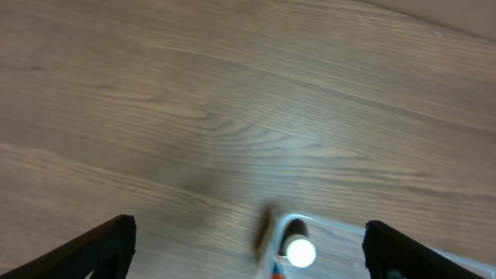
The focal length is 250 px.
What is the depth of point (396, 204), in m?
0.402
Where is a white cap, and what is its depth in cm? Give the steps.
Pixel: (298, 247)
Edge pixels: (287, 257), (312, 244)
Apparent size = sqrt((312 - 287)**2 + (257 - 244)**2) = 28 px
Real size ~ 3.0 cm
Depth = focal length * real size / apparent size = 250 * 3.0 / 28 = 26.8 cm
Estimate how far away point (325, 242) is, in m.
0.388
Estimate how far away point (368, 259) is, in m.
0.092
